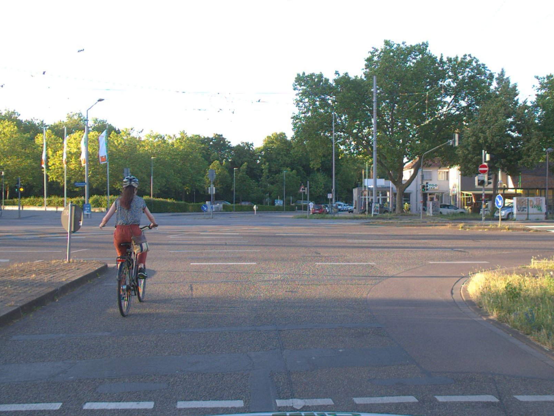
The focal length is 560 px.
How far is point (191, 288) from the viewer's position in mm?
9720

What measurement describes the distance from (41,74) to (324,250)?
490 inches

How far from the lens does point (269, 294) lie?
916 cm

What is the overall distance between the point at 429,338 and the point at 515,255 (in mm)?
10215

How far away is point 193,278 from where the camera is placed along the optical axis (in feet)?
35.3

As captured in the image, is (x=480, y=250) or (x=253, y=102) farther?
(x=253, y=102)

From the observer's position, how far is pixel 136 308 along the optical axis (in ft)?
25.7

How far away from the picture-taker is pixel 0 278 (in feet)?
32.0

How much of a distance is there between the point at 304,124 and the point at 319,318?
48.3m

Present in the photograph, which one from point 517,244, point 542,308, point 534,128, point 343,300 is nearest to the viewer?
point 542,308

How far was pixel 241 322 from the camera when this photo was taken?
7038 mm

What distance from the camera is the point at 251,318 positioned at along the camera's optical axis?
290 inches

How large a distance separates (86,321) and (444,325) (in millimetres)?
4492

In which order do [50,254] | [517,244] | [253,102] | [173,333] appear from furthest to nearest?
1. [253,102]
2. [517,244]
3. [50,254]
4. [173,333]

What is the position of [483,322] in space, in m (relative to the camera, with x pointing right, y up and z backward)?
(2.72, -1.43, -7.32)

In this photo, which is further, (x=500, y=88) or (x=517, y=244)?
(x=500, y=88)

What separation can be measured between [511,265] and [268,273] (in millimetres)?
6119

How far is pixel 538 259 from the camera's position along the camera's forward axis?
43.2ft

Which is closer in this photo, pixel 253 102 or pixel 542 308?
pixel 542 308

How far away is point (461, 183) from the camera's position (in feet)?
253

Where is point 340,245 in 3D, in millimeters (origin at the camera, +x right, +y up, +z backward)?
(2059, -1140, -18015)

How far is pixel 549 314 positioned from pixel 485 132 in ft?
143

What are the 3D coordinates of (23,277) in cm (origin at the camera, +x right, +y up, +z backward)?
(-443, -116, -987)
